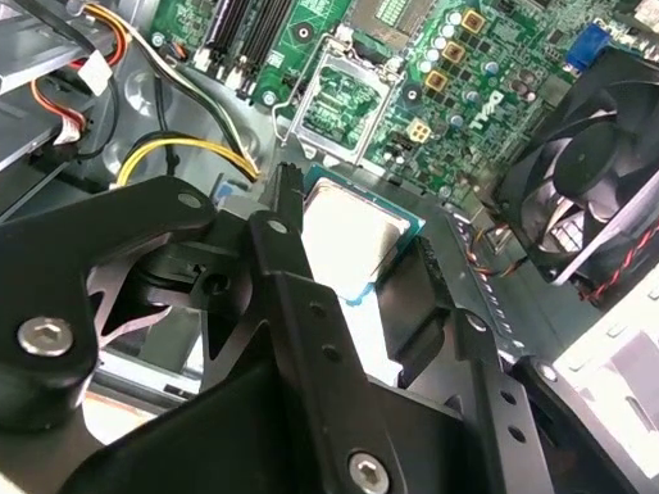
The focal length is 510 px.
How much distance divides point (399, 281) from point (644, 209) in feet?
0.372

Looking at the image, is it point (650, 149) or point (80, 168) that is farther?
point (80, 168)

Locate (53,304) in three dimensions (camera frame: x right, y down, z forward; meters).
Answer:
(-0.038, 0.008, 0.068)

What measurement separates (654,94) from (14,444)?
0.842 feet

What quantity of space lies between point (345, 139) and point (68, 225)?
0.259 metres

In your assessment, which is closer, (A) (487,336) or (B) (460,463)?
(B) (460,463)

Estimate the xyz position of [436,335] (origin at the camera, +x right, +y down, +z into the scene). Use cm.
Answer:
(2.6, 2.2, 12.4)

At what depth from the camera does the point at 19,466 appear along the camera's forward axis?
58 millimetres

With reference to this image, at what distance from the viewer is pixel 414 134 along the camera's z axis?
0.320 meters

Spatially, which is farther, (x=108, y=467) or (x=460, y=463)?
(x=460, y=463)

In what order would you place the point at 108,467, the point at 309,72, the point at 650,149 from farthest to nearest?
the point at 309,72 > the point at 650,149 > the point at 108,467

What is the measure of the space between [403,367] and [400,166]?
22.6cm

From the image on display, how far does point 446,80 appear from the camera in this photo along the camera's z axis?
0.306 meters

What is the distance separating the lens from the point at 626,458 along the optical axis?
0.321ft

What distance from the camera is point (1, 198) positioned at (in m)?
0.240

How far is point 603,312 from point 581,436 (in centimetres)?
12.9

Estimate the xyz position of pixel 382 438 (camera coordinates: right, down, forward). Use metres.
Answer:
(0.007, 0.026, 0.069)

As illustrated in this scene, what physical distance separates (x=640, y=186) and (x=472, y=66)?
144 millimetres

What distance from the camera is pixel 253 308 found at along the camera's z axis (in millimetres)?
94

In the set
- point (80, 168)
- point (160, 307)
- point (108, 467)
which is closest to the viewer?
point (108, 467)

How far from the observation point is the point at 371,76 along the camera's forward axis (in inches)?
12.03

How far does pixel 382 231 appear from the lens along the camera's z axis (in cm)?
14.9

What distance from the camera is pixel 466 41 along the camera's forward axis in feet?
0.989
